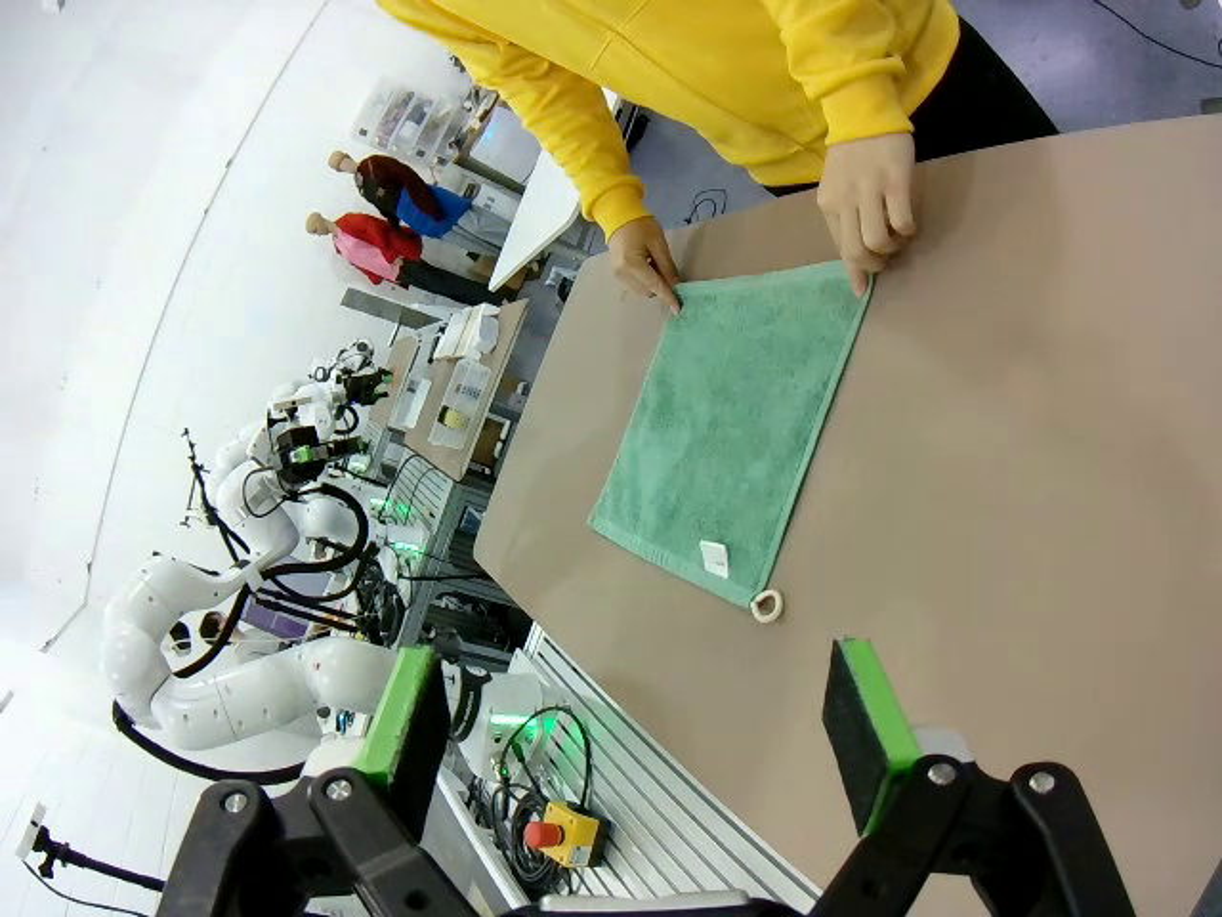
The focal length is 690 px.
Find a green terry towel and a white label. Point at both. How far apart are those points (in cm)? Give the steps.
Green terry towel: pixel (753, 354), depth: about 70.7 cm
White label: pixel (715, 553), depth: about 65.1 cm
Offset across the image: about 20.5 cm
Depth offset = 70.7 - 65.1 = 5.6 cm
Straight-line distance = sqrt(offset across the image^2 + depth offset^2) = sqrt(20.5^2 + 5.6^2) = 21.3 cm
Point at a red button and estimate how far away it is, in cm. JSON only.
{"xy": [541, 835], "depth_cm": 81.2}
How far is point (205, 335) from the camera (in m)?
4.047
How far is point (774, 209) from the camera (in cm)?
76.5
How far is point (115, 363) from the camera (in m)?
3.731
